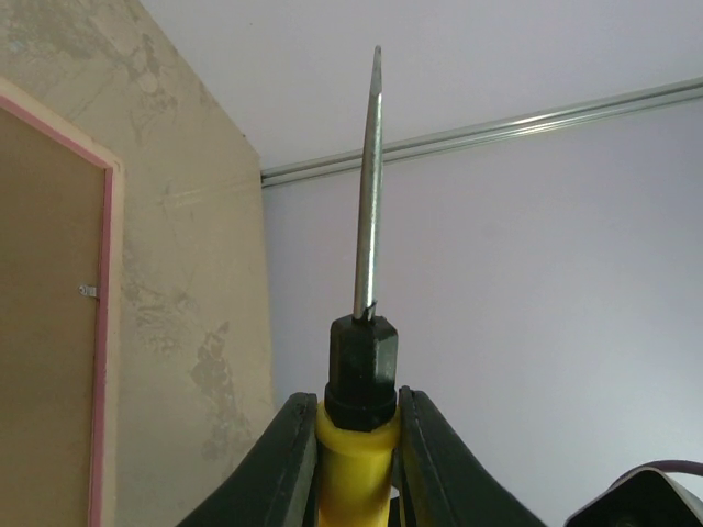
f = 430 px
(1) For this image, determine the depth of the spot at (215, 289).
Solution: That's 55.5 cm.
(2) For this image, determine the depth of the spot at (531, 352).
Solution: That's 71.0 cm.
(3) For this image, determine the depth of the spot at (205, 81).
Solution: That's 62.4 cm.
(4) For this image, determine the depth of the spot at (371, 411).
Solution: That's 7.9 cm.
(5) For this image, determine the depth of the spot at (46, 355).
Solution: That's 28.3 cm.
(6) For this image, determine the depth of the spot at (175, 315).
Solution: That's 45.3 cm.
